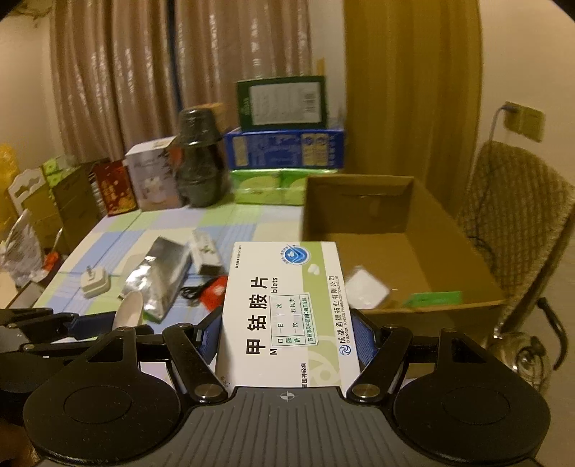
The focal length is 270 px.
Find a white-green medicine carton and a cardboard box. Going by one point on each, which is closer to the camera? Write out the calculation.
White-green medicine carton: at (286, 320), depth ≈ 12.4 cm
Cardboard box: at (280, 148), depth ≈ 57.3 cm
Compare the depths: 12.4 < 57.3
Closer to the camera: white-green medicine carton
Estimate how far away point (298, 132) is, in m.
0.544
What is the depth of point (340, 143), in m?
0.542
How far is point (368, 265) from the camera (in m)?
0.452
